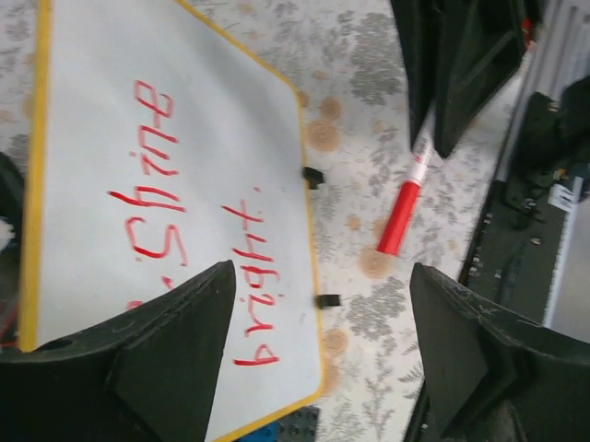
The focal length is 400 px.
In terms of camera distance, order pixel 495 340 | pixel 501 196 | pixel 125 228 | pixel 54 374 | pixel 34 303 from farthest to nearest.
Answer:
pixel 501 196 > pixel 125 228 > pixel 34 303 > pixel 495 340 > pixel 54 374

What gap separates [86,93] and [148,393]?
224mm

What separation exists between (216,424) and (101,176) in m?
0.18

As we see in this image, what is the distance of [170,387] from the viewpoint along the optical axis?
0.299 ft

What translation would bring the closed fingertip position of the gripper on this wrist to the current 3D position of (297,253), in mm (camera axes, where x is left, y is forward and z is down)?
(7, 264, 14)

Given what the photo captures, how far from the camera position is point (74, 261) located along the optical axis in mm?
224

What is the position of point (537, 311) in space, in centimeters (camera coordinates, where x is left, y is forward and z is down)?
(-32.0, 49.2, 12.0)

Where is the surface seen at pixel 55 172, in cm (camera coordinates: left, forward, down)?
(12.9, 22.5, -2.6)

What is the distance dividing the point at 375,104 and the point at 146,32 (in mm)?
319

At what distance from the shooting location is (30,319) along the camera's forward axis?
0.665 feet

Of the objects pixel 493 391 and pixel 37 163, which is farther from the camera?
pixel 37 163

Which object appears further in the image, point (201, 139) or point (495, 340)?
point (201, 139)

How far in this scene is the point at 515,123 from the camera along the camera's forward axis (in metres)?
0.56

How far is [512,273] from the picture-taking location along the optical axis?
500mm

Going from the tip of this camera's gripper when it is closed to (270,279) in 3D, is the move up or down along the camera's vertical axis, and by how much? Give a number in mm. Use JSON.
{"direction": "down", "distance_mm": 33}

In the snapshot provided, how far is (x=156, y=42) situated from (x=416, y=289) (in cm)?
27.2

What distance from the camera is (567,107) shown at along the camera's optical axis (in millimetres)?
453

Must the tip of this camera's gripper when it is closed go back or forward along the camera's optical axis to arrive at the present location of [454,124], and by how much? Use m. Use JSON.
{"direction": "forward", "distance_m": 0.060}

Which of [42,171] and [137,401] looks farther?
[42,171]

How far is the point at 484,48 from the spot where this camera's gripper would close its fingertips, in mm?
158

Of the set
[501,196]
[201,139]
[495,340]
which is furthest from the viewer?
[501,196]

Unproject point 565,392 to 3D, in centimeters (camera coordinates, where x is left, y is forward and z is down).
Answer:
(-3.6, 5.0, 2.3)

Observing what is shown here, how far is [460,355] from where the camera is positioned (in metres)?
0.09

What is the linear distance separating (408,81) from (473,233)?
0.35 m

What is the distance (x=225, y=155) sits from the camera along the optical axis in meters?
0.35

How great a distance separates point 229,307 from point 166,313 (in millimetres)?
50

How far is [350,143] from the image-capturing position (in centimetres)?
50.9
